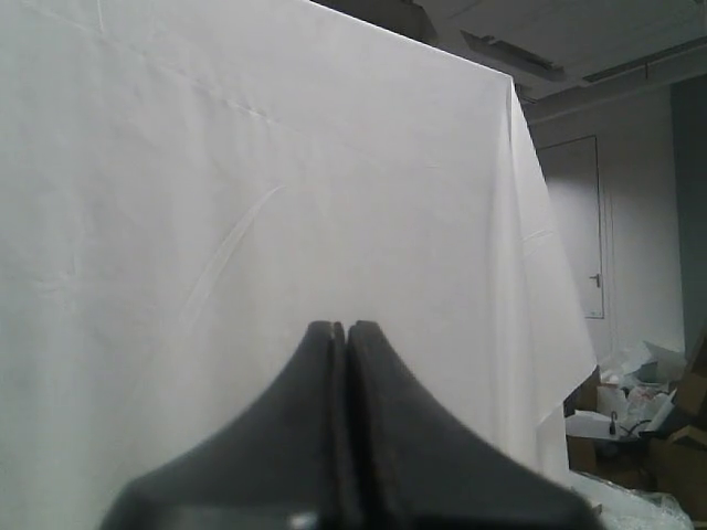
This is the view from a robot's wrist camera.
which one is more distant the surface at (18, 424) or the surface at (265, 87)
Answer:
the surface at (265, 87)
Looking at this photo, what's the depth of the surface at (22, 157)? Roughly is fine.
Answer:
63 centimetres
What's the 3D distance the surface at (18, 424) to the surface at (343, 180)? Roughly is fine.
Answer:
54 centimetres
the depth at the surface at (139, 181)? Roughly is fine.
Answer:
70 centimetres
Please compute the straight-line distance between the surface at (139, 181) and the surface at (492, 219). Roughly is fine.
Answer:
65 centimetres
Estimate depth: the surface at (496, 287). Roughly is fine.
Answer:
104 centimetres
